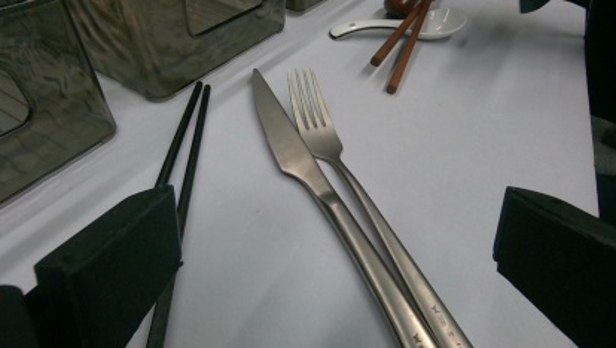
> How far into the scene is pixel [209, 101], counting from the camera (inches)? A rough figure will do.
Looks like 9 inches.
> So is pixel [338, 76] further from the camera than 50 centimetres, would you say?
no
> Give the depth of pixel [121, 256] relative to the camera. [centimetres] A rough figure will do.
I'd estimate 6 centimetres.
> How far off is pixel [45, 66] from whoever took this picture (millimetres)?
138 millimetres, roughly.
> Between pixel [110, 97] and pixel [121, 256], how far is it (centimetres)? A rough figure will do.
Straight line: 18 centimetres.
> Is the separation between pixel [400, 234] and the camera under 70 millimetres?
no
